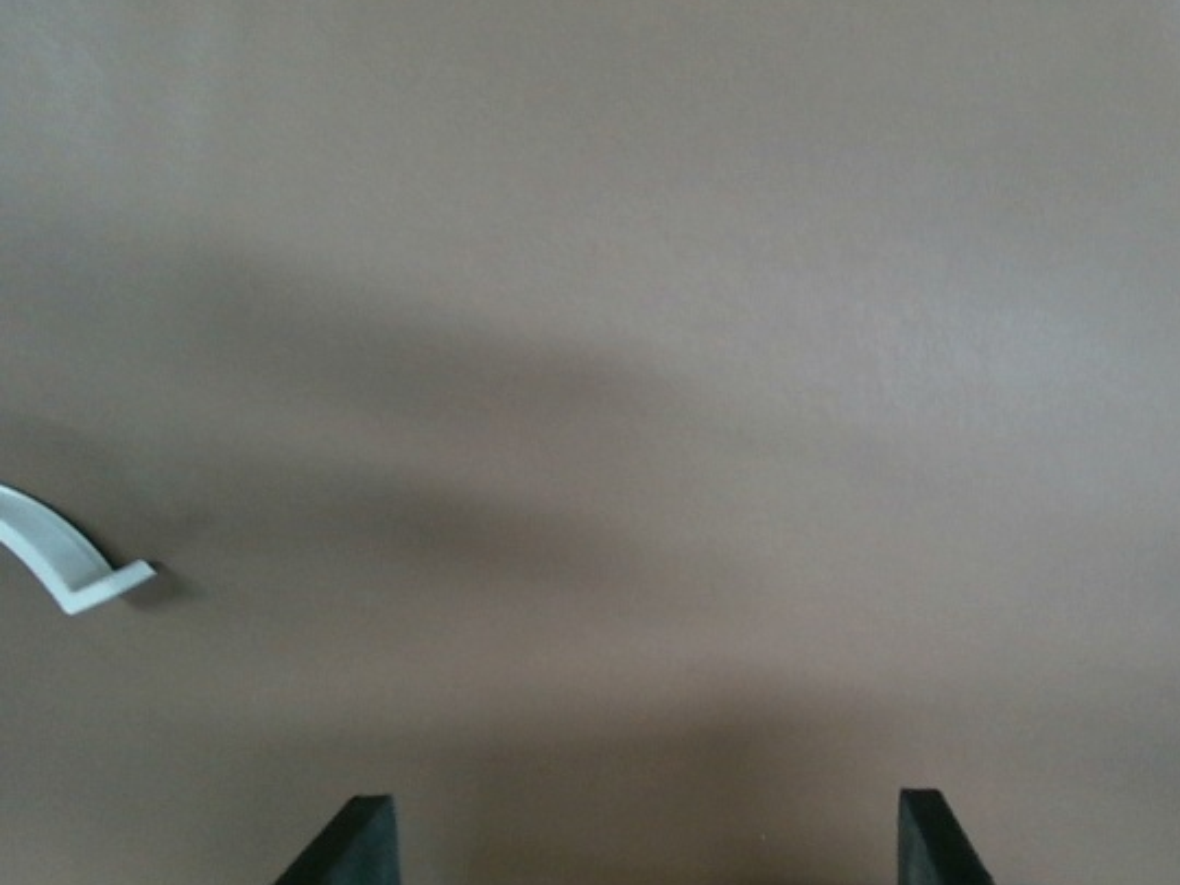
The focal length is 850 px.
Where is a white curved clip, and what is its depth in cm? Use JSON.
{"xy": [60, 556], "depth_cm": 34.8}
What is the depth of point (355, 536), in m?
0.37
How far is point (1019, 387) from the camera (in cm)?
38.0
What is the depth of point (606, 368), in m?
0.37
